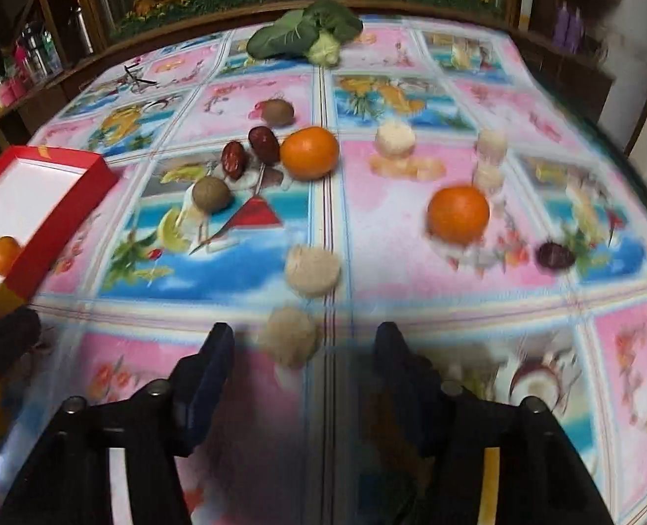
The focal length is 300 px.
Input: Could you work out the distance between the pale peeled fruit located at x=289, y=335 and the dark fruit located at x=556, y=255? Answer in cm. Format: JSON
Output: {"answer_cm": 14.3}
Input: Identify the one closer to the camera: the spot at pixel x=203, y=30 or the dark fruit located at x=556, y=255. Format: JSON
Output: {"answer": "dark fruit located at x=556, y=255"}
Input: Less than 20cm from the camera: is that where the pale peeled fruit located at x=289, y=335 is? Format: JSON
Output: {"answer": true}
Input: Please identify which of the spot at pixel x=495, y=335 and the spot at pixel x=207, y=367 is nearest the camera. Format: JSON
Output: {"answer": "spot at pixel x=207, y=367"}
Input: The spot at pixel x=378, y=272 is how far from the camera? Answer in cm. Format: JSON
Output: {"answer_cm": 14.0}
